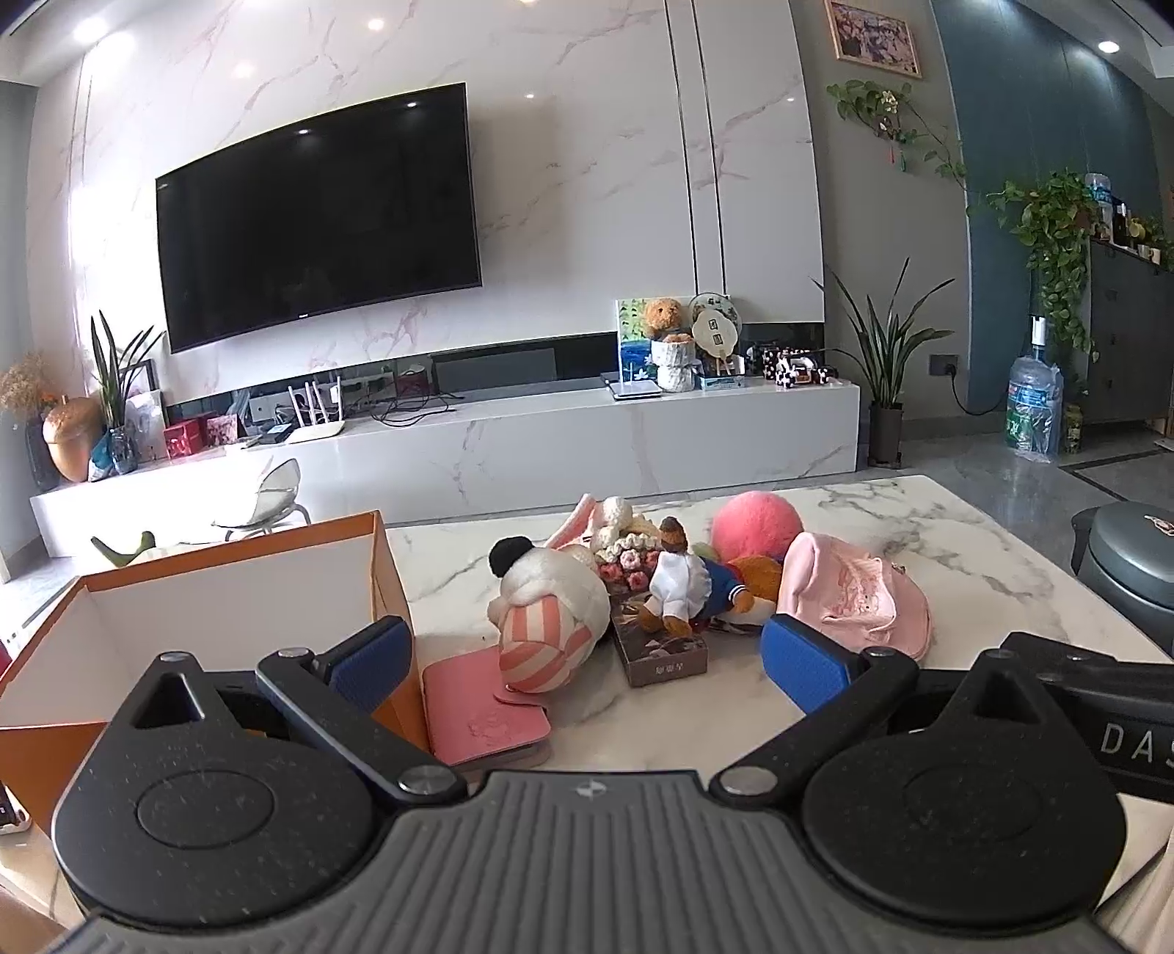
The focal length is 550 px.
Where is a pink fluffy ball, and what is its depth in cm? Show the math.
Position in the image: (756, 525)
Edges: (711, 527), (802, 526)
Size in the image = √((802 - 711)² + (527 - 526)²) = 91 px
Real size ≈ 7.7 cm
Depth = focal length · real size / size in the image = 550 · 7.7 / 91 = 46.5 cm
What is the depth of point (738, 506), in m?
0.452
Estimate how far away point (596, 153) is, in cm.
154.0
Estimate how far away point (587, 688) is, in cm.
36.2
